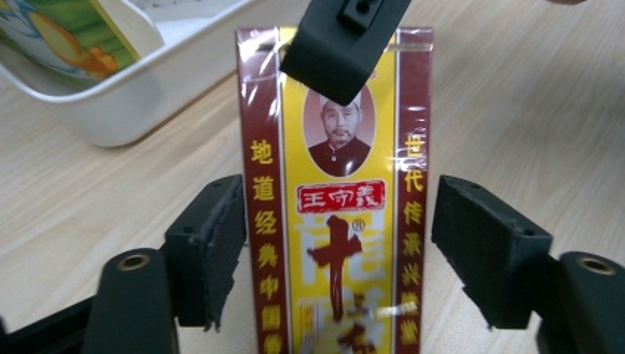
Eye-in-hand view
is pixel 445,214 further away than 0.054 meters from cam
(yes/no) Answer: yes
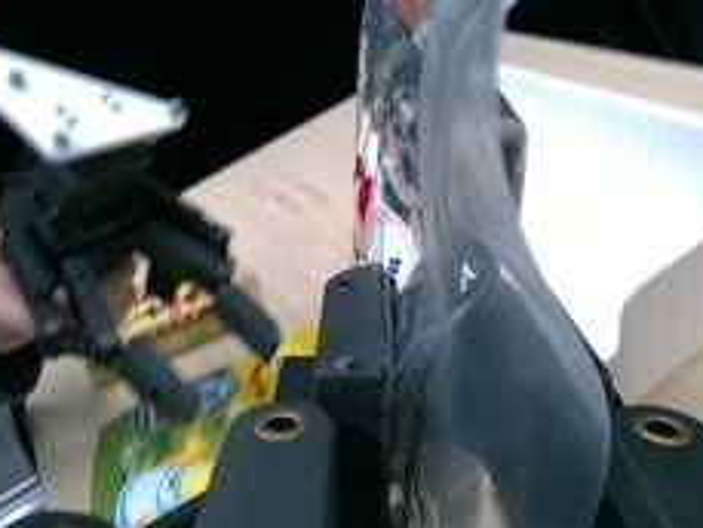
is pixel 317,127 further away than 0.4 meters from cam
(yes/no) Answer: yes
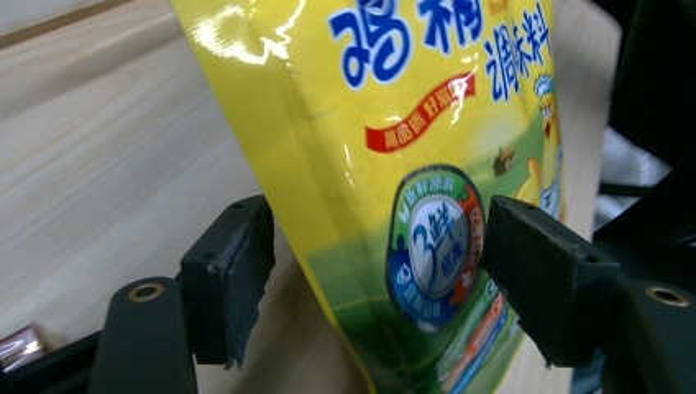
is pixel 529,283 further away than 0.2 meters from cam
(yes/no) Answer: no
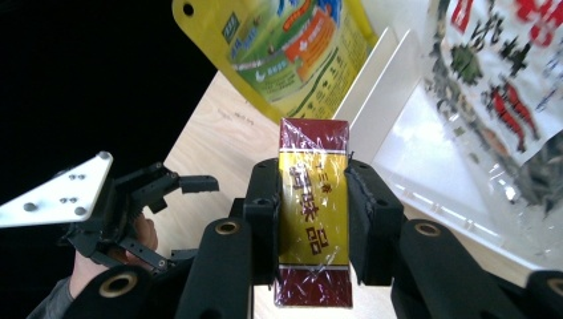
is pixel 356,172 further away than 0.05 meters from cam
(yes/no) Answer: yes
